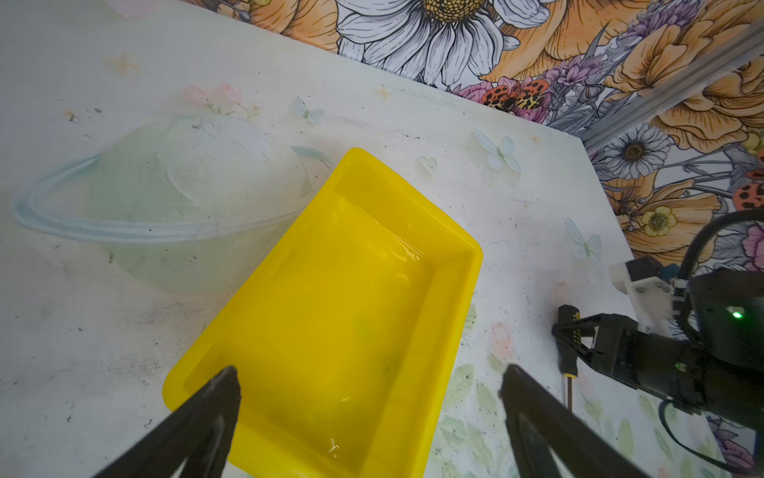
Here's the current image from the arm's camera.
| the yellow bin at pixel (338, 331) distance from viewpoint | 266mm |
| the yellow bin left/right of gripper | Left |
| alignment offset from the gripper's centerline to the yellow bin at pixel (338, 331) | 37mm to the left, then 114mm down |
